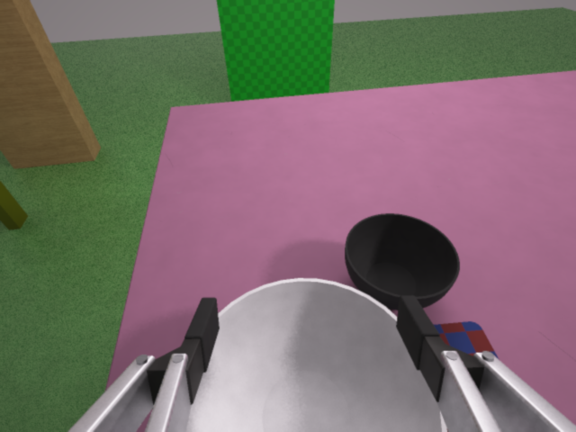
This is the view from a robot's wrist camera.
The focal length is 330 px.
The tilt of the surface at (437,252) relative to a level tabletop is 74°.
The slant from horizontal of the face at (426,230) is 85°.
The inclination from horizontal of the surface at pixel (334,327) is 52°.
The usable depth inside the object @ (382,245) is 0.050 metres.
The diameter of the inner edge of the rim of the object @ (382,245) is 0.101 metres.
